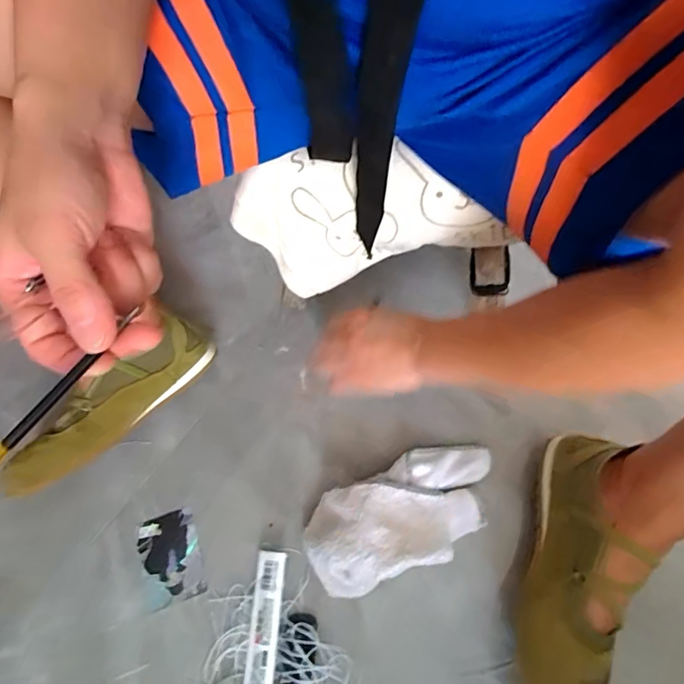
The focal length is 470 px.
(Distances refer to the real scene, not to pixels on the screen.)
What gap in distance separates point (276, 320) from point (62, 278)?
38.8 cm

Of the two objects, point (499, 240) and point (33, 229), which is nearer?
point (33, 229)

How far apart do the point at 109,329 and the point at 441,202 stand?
0.283 m

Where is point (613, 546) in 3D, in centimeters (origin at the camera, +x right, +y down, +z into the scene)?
(22.9, 17.3, 39.6)

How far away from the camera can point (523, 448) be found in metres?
0.527

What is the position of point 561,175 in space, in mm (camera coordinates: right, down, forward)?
(138, -104, 294)

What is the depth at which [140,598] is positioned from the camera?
468 millimetres

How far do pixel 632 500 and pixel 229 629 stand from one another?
0.381 metres

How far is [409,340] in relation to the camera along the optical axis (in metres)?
0.403

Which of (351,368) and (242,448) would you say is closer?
(351,368)

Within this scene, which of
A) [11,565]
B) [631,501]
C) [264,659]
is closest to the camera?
[631,501]

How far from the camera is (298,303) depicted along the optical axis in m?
0.590

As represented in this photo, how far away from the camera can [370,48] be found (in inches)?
10.68

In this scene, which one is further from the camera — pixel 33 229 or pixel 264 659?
pixel 264 659

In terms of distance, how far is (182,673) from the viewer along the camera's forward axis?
17.31 inches

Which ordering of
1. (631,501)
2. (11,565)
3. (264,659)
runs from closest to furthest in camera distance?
1. (631,501)
2. (264,659)
3. (11,565)

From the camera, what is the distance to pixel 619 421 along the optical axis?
52.5 cm

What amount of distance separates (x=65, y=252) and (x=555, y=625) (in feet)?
1.432

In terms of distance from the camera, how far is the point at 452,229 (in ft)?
1.339

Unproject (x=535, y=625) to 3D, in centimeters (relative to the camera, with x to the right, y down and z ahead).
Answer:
(16.2, 23.7, 39.2)

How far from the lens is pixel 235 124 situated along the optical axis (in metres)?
0.348

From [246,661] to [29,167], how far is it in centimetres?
44.0

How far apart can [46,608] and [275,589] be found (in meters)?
0.232
